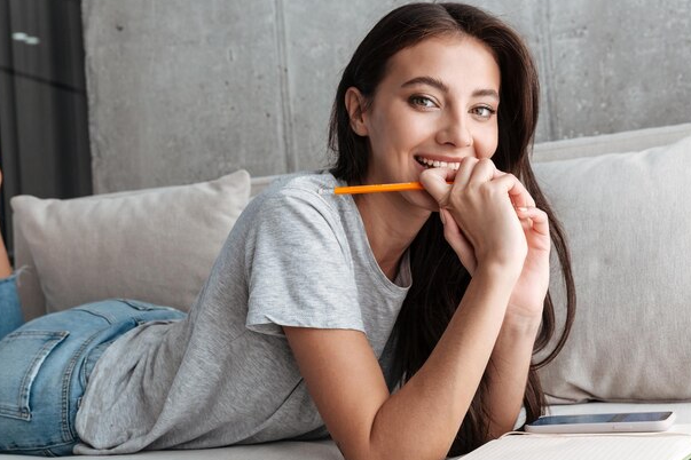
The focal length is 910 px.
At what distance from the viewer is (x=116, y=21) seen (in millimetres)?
3121

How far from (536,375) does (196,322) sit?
1.95 feet

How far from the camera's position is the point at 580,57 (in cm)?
245

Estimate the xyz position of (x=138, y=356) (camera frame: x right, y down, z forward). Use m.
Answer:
(-0.39, 0.24, 1.68)

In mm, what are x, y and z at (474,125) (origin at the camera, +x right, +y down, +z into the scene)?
(206, -167, 1438)

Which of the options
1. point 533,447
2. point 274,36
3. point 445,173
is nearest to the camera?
point 533,447

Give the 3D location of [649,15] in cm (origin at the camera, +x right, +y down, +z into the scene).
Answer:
(79, -56, 236)

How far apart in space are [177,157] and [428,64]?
1.75m

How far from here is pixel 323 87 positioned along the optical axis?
279cm

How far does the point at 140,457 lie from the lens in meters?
1.52

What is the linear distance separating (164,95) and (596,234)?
1.79 meters

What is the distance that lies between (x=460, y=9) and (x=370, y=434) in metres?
0.74

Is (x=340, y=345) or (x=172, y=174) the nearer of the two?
(x=340, y=345)

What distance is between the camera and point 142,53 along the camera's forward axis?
307 centimetres

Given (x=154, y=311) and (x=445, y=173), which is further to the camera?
(x=154, y=311)

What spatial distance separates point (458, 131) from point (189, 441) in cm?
71

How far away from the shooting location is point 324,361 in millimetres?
1229

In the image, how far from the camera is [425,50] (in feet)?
4.75

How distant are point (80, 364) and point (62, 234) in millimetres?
713

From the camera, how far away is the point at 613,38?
2405 millimetres

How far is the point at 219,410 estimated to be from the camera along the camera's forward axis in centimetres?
150

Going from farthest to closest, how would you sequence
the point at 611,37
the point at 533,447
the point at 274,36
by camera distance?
the point at 274,36 → the point at 611,37 → the point at 533,447

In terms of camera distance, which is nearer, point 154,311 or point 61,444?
point 61,444
